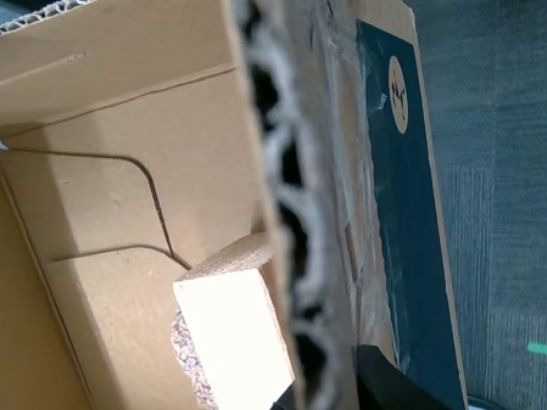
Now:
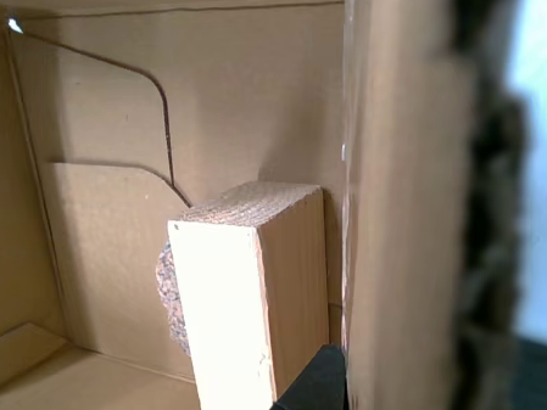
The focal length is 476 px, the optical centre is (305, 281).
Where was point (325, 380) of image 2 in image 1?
on the gripper
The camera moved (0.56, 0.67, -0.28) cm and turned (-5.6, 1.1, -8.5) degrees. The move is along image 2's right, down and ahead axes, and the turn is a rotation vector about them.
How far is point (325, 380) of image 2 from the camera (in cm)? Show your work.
Match in image 1: it moves with the camera, so can't triangulate
Estimated depth ≈ 8.5 cm
